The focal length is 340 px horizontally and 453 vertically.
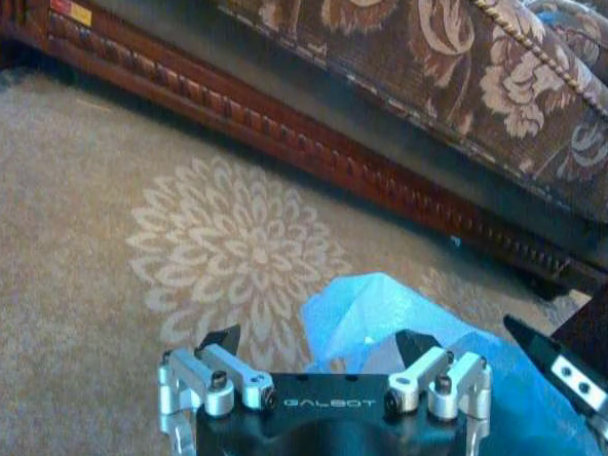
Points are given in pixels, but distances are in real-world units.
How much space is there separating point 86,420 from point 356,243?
0.597 meters

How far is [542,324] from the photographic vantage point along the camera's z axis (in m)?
1.079

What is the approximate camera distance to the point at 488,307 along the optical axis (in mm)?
959

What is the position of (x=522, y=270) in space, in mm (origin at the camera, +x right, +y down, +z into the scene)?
(775, 114, 1186)

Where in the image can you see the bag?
(380, 309)

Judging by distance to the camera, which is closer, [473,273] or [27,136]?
[27,136]

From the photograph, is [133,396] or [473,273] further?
[473,273]

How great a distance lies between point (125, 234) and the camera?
0.518 m

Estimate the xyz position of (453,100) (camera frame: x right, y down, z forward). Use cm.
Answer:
(27.2, -17.5, 60.8)

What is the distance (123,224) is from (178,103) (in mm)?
202

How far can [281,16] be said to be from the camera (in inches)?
19.75

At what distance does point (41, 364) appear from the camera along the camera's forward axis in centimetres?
37.0

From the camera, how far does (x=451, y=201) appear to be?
0.858 m

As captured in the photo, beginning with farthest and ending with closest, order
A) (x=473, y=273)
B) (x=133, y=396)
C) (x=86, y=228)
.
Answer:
1. (x=473, y=273)
2. (x=86, y=228)
3. (x=133, y=396)

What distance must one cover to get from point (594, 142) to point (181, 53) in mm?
870

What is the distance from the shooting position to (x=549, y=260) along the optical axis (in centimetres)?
103.5

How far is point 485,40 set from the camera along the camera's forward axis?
1.901 ft

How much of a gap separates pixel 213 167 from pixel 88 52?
26.1 cm
